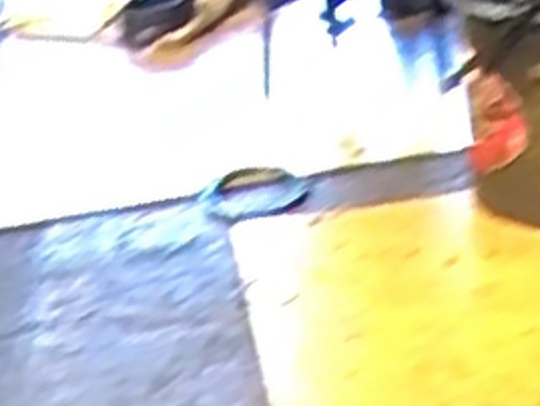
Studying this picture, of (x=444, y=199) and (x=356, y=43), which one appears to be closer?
(x=444, y=199)

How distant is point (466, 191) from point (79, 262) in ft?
1.921

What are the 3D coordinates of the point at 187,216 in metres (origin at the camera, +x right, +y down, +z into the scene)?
(-0.129, 0.020, 1.811)

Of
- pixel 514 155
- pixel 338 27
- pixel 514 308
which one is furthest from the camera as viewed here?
pixel 338 27

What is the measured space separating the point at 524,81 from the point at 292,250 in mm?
405

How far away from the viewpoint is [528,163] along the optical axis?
162.0cm

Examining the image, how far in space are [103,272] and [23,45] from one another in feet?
3.664

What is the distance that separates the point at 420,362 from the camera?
4.588 ft

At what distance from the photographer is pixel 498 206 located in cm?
167.5

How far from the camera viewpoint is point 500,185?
1665mm

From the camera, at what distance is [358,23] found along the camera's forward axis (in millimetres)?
2458

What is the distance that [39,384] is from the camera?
1.459 m

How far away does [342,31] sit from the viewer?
96.11 inches

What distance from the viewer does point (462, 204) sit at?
1722 millimetres

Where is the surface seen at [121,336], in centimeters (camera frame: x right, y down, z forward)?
(-19.6, 17.7, 152.6)

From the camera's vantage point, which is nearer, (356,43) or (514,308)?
(514,308)

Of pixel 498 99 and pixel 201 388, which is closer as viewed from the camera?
pixel 201 388

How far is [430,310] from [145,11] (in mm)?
1417

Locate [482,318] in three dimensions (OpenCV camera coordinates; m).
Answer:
(0.264, 0.144, 1.468)

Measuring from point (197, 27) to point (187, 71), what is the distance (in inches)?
4.86

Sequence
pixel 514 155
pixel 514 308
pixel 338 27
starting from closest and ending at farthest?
pixel 514 308 < pixel 514 155 < pixel 338 27

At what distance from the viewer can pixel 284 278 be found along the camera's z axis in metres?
1.617

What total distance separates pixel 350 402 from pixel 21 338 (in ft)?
1.516
